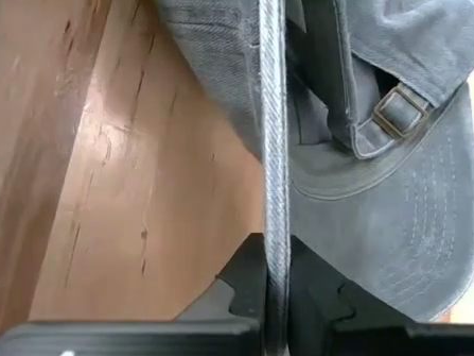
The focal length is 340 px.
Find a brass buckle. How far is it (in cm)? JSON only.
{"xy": [387, 125], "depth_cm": 16.7}
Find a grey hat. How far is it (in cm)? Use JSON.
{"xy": [385, 53], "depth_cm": 16.1}
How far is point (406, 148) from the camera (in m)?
0.169
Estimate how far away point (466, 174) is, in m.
0.169
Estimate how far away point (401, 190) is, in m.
0.167
